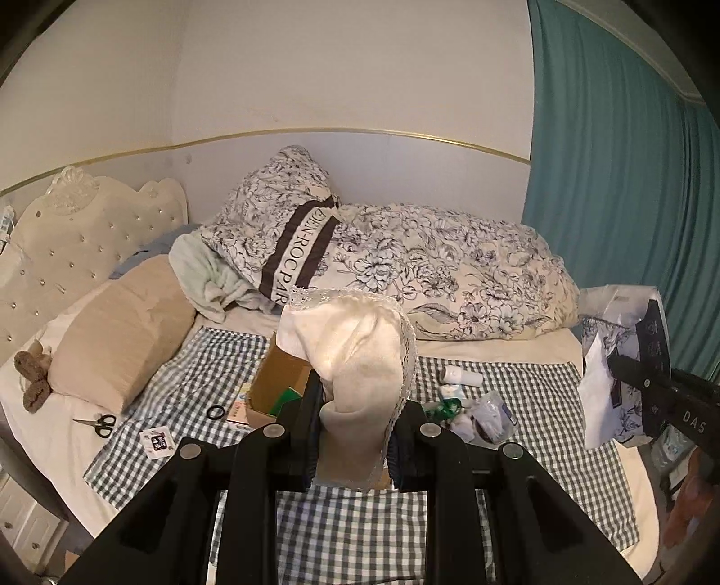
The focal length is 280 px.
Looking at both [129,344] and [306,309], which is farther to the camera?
[129,344]

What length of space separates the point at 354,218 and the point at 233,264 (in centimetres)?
47.1

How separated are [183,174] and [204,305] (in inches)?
49.11

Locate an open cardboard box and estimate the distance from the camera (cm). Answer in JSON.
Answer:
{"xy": [274, 378], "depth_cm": 45.0}

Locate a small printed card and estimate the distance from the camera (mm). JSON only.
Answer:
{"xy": [155, 443], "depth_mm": 372}

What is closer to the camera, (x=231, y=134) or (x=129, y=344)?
(x=129, y=344)

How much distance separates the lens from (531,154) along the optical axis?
102.2 cm

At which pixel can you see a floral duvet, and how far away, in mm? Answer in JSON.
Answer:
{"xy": [428, 266], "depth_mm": 735}

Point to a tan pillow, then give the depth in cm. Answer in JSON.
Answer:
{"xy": [117, 333], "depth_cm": 47.9}

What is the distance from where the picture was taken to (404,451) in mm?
74

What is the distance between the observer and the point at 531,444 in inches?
16.74

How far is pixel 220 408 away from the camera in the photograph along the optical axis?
48.8 cm

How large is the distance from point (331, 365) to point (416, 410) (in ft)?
0.114

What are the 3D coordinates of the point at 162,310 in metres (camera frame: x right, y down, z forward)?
(-0.497, 0.005, 0.617)

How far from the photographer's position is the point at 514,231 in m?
0.882

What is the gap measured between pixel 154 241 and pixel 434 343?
4.546 feet

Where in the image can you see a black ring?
[216, 411]

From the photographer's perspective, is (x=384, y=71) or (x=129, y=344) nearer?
(x=129, y=344)

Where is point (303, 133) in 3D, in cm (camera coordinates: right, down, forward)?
(-23.2, -88.3, 118.9)

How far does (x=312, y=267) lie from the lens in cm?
68.6

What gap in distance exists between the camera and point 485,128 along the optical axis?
1.012 m

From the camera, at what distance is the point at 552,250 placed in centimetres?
125.9

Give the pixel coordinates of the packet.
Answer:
(631, 346)
